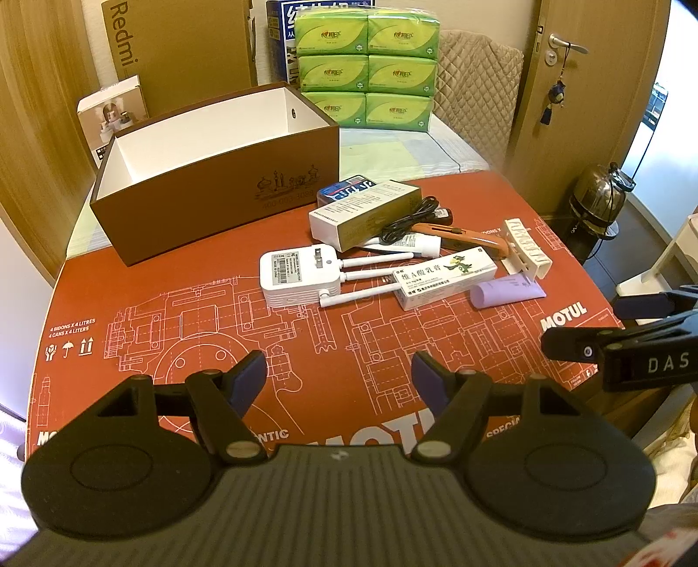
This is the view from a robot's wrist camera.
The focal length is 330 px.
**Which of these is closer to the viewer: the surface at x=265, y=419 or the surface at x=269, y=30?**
the surface at x=265, y=419

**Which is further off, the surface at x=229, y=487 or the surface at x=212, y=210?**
the surface at x=212, y=210

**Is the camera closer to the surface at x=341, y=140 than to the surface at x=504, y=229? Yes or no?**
no

